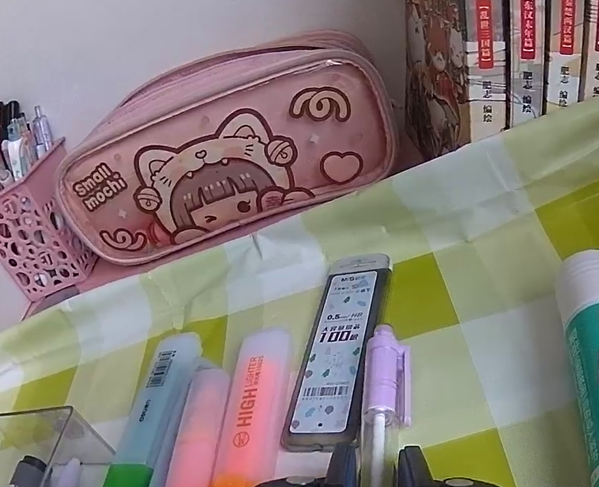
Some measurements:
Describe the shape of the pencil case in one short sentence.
It is a long, boxy pouch with rounded corners.
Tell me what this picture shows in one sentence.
Highlighters, a pen and a flat refill case lie on a green and white checked cloth, with a pink cartoon pencil case, a pink pen holder and some books behind them.
The spot at pixel (x=26, y=446) and the spot at pixel (x=564, y=326): which of them is farther from the lens?
the spot at pixel (x=26, y=446)
Please verify whether the lens is less than 9 centimeters from the lead refill case at (x=340, y=362). Write 1 for yes and 0 for no.
0
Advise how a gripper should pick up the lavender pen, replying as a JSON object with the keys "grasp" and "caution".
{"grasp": "Close the jaws gently on opposite sides of the barrel.", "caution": "Avoid pulling on the clip or knocking the items beside it."}
Quick one: depth of the spot at pixel (x=449, y=71)? Round it.
23 centimeters
